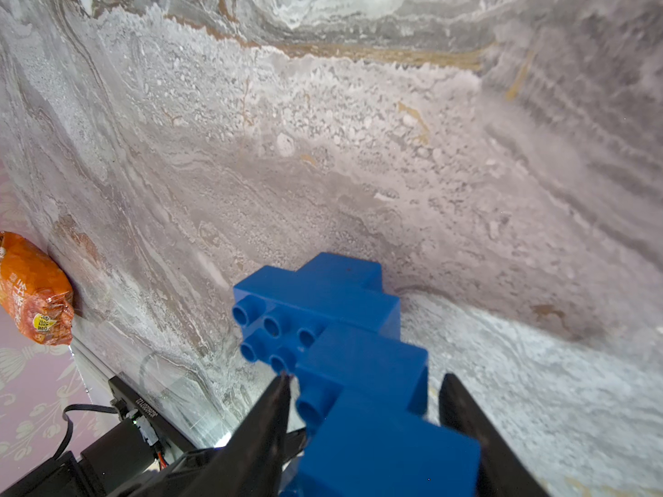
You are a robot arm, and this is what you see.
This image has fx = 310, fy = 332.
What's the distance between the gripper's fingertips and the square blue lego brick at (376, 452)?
3.2 cm.
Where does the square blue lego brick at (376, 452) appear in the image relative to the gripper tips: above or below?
Below.
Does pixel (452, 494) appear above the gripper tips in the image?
No.
